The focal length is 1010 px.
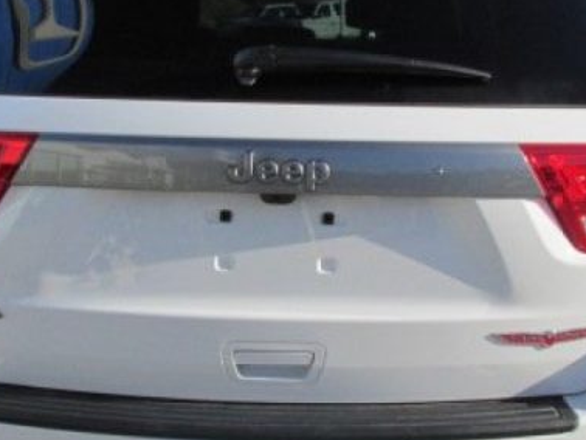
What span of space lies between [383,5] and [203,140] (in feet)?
1.98

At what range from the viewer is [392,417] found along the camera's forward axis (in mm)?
2203

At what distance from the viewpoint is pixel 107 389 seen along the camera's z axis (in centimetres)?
220

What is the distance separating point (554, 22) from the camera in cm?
236

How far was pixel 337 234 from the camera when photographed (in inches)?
85.0

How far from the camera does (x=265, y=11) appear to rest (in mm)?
2373

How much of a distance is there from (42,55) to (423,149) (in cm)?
88

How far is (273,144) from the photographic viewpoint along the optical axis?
2.11m

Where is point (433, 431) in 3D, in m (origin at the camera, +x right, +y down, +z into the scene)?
(0.30, 0.45, 2.18)

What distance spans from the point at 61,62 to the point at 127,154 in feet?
1.04

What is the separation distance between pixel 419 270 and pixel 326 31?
24.5 inches

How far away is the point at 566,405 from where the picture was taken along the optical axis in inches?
89.3

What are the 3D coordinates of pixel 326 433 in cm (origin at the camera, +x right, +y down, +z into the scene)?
(7, 45, 217)

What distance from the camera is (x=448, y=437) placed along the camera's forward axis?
218 cm

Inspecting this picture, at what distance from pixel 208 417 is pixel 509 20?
113 centimetres

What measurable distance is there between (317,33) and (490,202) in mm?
581

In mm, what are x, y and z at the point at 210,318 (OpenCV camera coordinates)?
(-179, 211, 2167)

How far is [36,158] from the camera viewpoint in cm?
213
